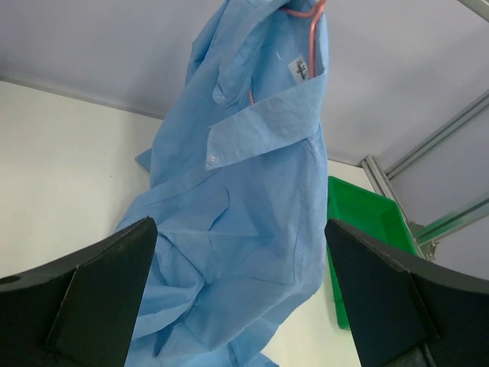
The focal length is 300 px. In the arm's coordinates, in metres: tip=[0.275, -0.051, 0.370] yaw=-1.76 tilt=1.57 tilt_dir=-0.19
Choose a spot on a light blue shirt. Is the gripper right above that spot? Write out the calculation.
Light blue shirt: pixel (234, 200)
Spot straight below the gripper: (126, 356)
Gap right in the image: about 0.065 m
Gap up in the image: about 0.149 m
Image right, in the arm's axes = (cos(yaw), sin(yaw)) = (cos(-1.76), sin(-1.76)) = (-0.188, -0.982)
Image up, in the arm's axes = (-sin(yaw), cos(yaw)) = (0.982, -0.188)
Move = gap right * image right + gap up * image up = 0.065 * (-0.188, -0.982) + 0.149 * (0.982, -0.188) = (0.134, -0.092) m
New position = tip + move = (0.275, -0.051) + (0.134, -0.092) = (0.409, -0.143) m
Distance to move = sqrt(0.134^2 + (-0.092)^2) = 0.163 m
Lined up (within 0.02 m)? 0.163 >= 0.02, so no
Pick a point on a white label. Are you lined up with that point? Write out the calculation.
White label: pixel (299, 70)
Spot straight below the gripper: (126, 356)
Gap right in the image: about 0.057 m
Gap up in the image: about 0.189 m
Image right, in the arm's axes = (cos(yaw), sin(yaw)) = (cos(-1.76), sin(-1.76)) = (-0.188, -0.982)
Image up, in the arm's axes = (-sin(yaw), cos(yaw)) = (0.982, -0.188)
Move = gap right * image right + gap up * image up = 0.057 * (-0.188, -0.982) + 0.189 * (0.982, -0.188) = (0.175, -0.092) m
New position = tip + move = (0.275, -0.051) + (0.175, -0.092) = (0.450, -0.143) m
Distance to move = sqrt(0.175^2 + (-0.092)^2) = 0.198 m
Lined up (within 0.02 m)? 0.198 >= 0.02, so no
